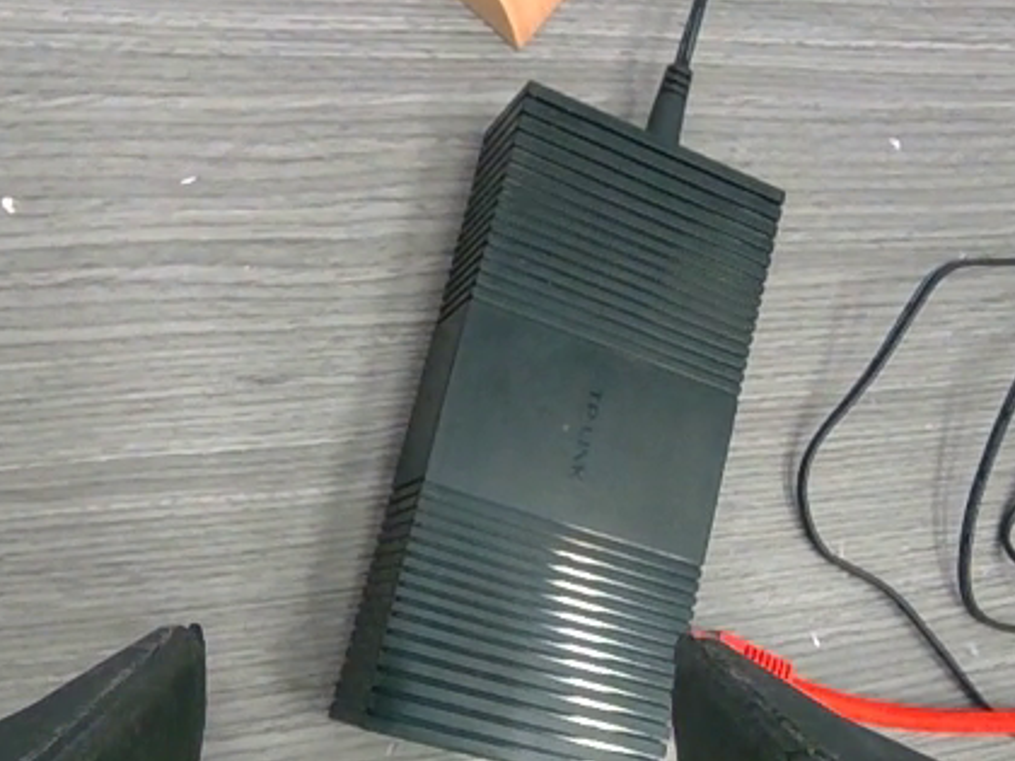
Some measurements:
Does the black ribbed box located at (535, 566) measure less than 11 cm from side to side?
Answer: yes
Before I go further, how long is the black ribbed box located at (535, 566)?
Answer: 13.6 cm
